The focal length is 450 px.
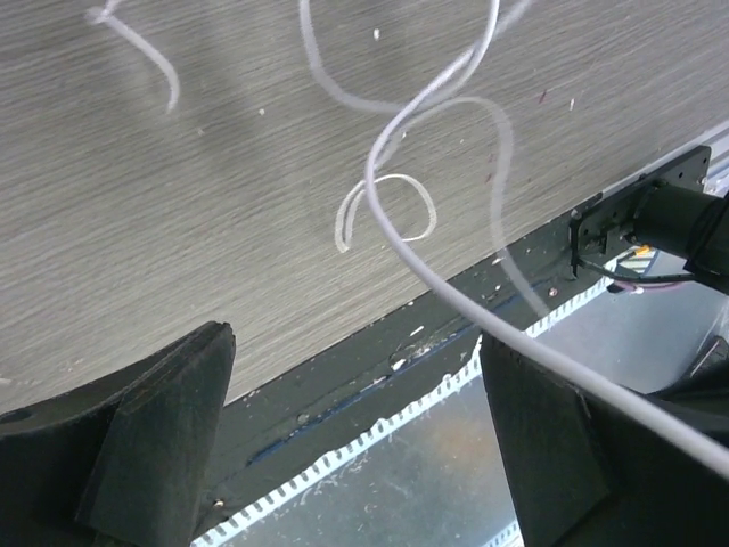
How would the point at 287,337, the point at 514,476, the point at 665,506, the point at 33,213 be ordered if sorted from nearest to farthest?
the point at 665,506 → the point at 514,476 → the point at 33,213 → the point at 287,337

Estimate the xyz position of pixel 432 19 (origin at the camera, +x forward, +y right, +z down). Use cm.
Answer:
(26.7, 4.0, -15.4)

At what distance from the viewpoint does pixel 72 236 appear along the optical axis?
22.2 cm

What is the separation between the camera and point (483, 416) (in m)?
0.478

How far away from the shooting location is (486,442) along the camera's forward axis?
0.505m

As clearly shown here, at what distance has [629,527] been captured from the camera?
70 millimetres

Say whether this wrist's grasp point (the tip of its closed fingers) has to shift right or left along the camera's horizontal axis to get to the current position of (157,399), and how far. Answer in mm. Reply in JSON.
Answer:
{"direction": "left", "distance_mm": 40}

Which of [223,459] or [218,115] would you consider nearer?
[218,115]

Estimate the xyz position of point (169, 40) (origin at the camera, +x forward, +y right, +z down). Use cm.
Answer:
(20.8, -9.2, -11.1)

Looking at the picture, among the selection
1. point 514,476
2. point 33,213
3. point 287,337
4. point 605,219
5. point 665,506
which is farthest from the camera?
point 605,219

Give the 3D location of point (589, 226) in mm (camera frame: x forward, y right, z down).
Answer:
(417, 210, -47)

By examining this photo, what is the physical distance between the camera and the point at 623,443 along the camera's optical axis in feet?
0.225

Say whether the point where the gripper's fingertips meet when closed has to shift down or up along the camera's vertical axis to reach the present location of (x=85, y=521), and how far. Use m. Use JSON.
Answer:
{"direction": "down", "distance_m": 0.021}

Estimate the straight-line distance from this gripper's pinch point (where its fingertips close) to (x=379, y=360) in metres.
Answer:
0.225

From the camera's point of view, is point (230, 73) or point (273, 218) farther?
point (273, 218)

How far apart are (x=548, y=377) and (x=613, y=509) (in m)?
0.029

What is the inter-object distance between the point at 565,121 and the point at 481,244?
11.9cm

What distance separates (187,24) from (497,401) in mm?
213

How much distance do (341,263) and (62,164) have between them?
6.58 inches

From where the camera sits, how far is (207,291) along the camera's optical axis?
270 millimetres

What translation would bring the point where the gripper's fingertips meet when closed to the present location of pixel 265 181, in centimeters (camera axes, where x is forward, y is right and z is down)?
(11.0, -5.5, -7.3)

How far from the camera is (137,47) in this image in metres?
0.203

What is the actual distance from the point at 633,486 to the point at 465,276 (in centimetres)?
31.4

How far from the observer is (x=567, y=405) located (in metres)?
0.087

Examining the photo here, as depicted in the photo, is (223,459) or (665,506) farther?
(223,459)

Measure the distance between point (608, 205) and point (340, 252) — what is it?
0.275 metres

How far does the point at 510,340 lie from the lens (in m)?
0.123
